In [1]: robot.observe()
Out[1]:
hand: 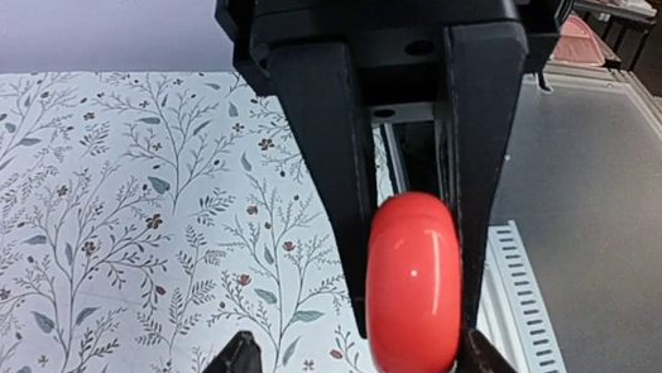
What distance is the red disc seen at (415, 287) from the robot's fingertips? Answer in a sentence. The fingertips are 2.6 centimetres from the red disc seen at (415, 287).
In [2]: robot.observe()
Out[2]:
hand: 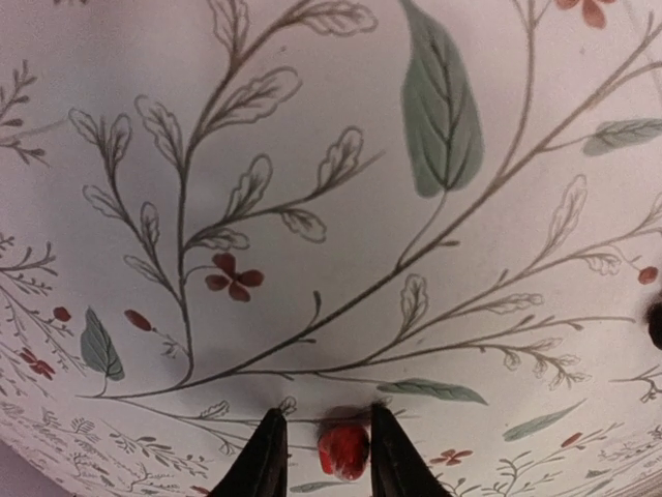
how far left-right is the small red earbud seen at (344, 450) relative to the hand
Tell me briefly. About 0.5 centimetres to the right, I think.
